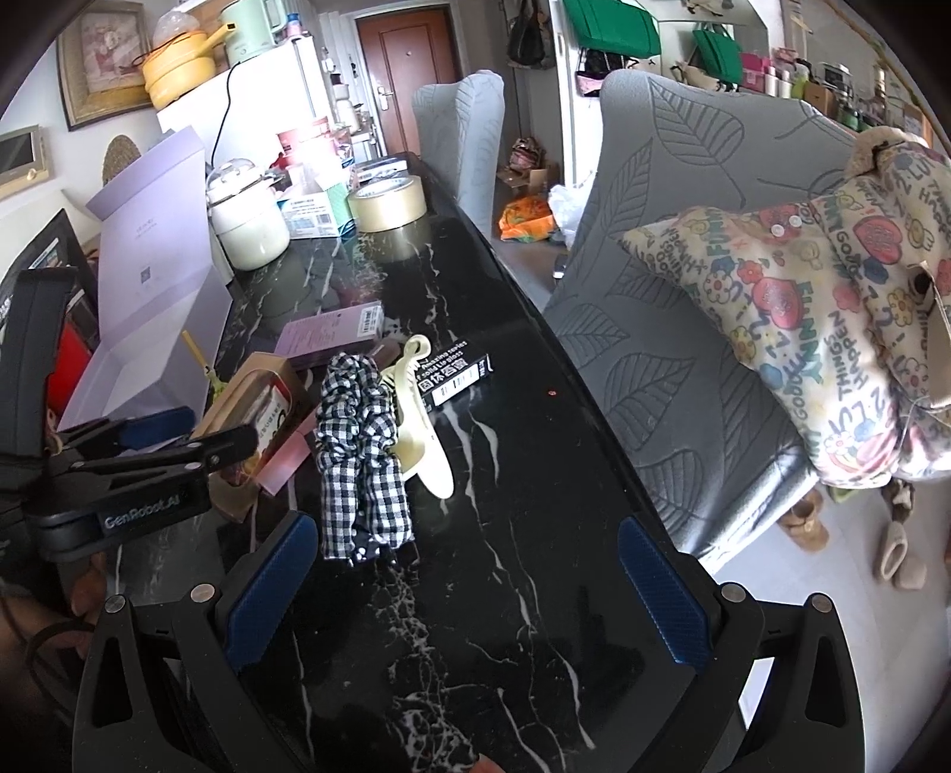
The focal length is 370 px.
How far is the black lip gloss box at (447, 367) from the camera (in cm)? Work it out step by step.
True size: about 2.7 cm
Edge pixels: (438, 353), (462, 390)
Size in the image = sqrt((462 - 438)^2 + (390 - 353)^2) = 44 px
Depth = focal length * true size / size in the image = 370 * 2.7 / 44 = 22.7 cm
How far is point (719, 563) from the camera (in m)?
0.27
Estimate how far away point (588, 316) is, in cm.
41.9
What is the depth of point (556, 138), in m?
1.63
